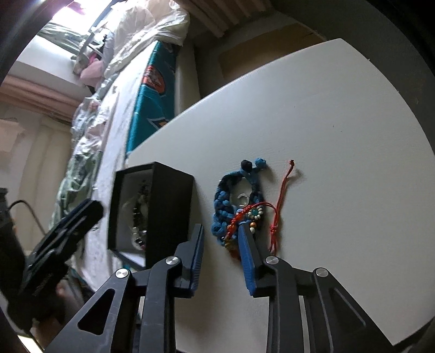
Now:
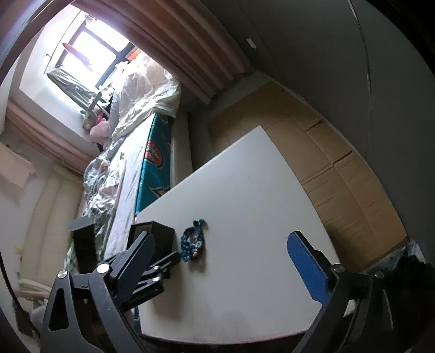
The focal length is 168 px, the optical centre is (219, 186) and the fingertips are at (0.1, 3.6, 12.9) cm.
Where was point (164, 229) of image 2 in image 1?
[177, 175]
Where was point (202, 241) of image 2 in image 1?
[261, 205]
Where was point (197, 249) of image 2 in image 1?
[253, 223]
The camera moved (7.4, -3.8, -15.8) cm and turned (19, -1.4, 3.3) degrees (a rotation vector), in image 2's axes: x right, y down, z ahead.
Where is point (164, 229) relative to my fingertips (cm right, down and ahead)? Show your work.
Same point in image 1: (177, 175)
Lens distortion: too large to triangulate
Depth ~ 32.8 cm
Right of the camera ~ -11.5 cm
Down from the camera ~ 8.8 cm
From the fingertips = (right, down, depth) - fingertips = (-11.5, 8.8, 32.8) - (0.1, 3.6, 12.9) = (-11.6, 5.2, 19.9) cm
Between the fingers? no
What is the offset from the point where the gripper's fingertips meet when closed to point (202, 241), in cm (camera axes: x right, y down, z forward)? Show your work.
Same point in image 1: (261, 205)
Lens distortion: small
With the camera's turn undone = (261, 205) rotated by (-19, 1.4, -3.3) degrees = (273, 263)
Parallax in x = 273 - 202 = 71 px
Pixels from centre = 273 - 219 = 54 px
Depth = (focal length * move right - pixels from centre * move ahead) / parallax = (168 * 7.4 - 54 * (-15.8)) / 71 = (1243.2 - (-853.2)) / 71 = 2096.4 / 71 = 29.5 cm
Right of the camera ~ -3.2 cm
Down from the camera ~ 10.0 cm
From the fingertips = (right, down, depth) - fingertips = (-3.2, 10.0, 29.5) - (0.1, 3.6, 12.9) = (-3.3, 6.4, 16.6) cm
Between the fingers? no
